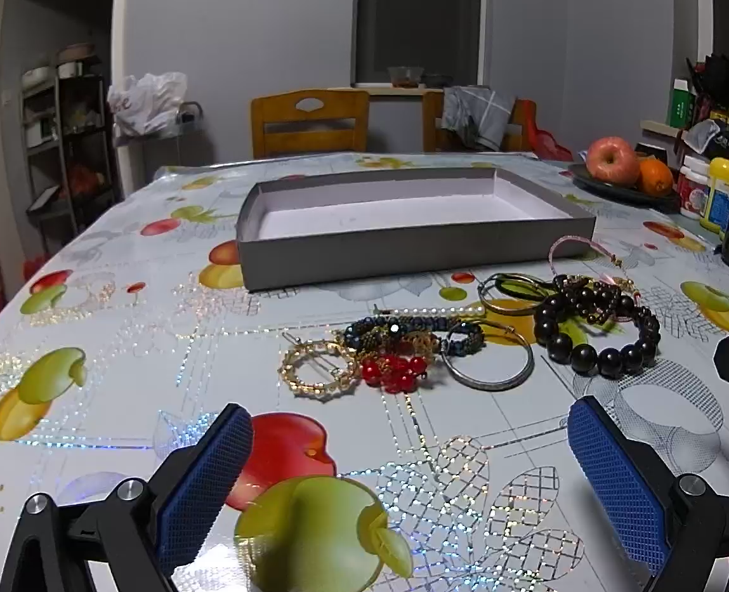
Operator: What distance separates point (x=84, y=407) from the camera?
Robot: About 0.165m.
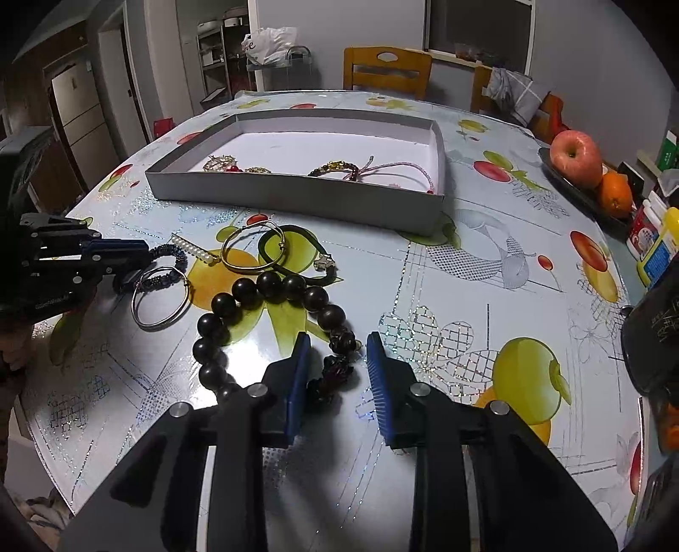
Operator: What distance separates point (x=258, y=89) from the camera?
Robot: About 1.257m.
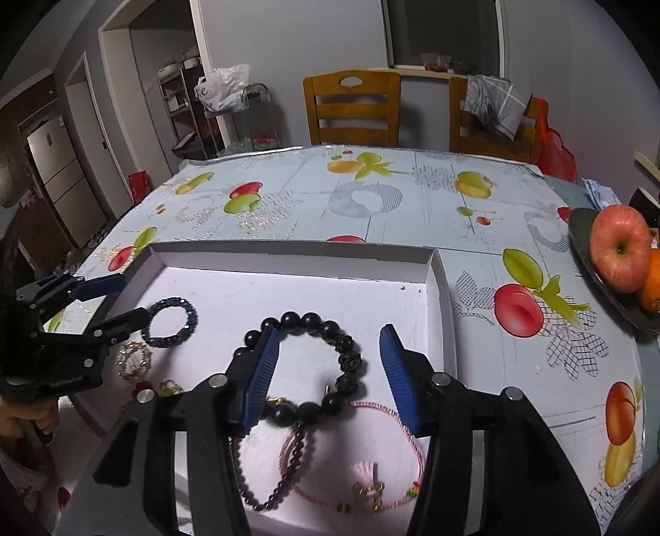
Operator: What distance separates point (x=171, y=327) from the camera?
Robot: About 0.193m.
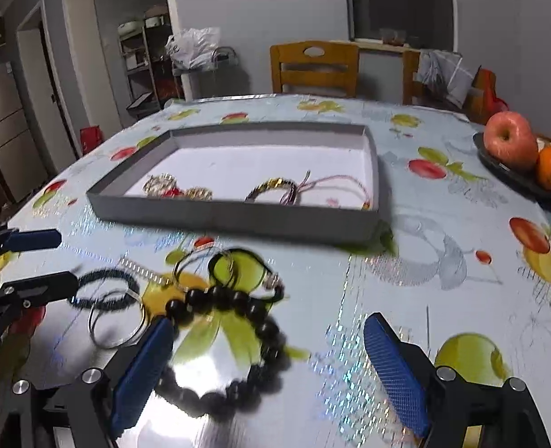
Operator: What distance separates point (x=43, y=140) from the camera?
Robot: About 2.285m.
